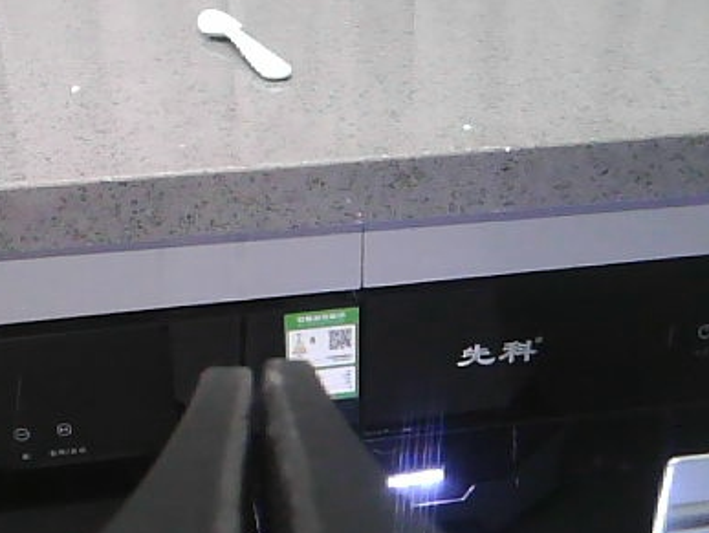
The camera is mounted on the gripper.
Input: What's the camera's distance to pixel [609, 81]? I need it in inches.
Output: Approximately 23.4in.
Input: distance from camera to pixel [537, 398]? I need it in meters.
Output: Approximately 0.605m.
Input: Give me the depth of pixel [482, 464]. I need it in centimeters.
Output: Approximately 62.2cm.
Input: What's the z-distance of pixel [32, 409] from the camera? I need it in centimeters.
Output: Approximately 52.1cm.
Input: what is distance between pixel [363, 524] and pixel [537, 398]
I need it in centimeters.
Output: Approximately 53.9cm.
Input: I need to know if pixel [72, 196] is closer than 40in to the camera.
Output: Yes.
